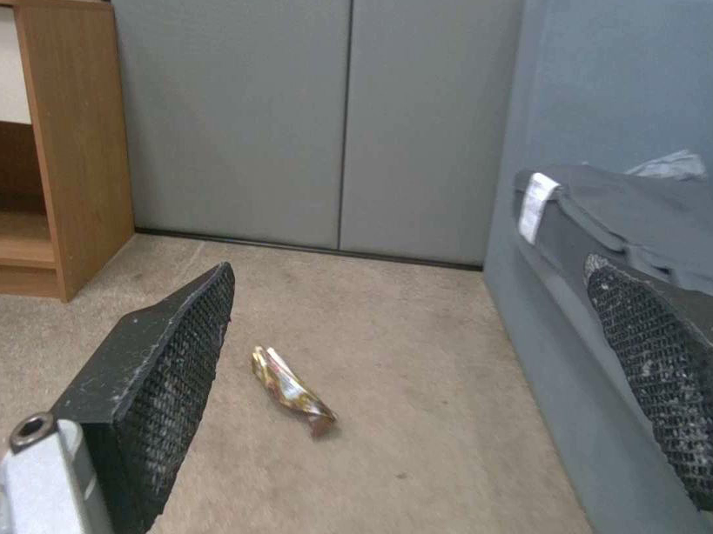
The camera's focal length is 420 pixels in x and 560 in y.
Query: For point (424, 340) and the point at pixel (290, 390), which is farther from the camera?
Result: Point (424, 340).
Query: How far does point (332, 488) lie from the point of view of this shot in cm?
Result: 60.0 cm.
Query: how far between point (595, 340) and point (424, 340)
Answer in cm.
Result: 42.7 cm.
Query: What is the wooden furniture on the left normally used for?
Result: It is normally used for storing or holding things.
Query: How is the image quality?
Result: The image is a little soft and grainy, with fairly even, muted lighting.
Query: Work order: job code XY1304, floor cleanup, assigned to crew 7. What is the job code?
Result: XY1304
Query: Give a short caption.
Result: A gripper reaches toward a crumpled shiny wrapper on a carpeted floor.
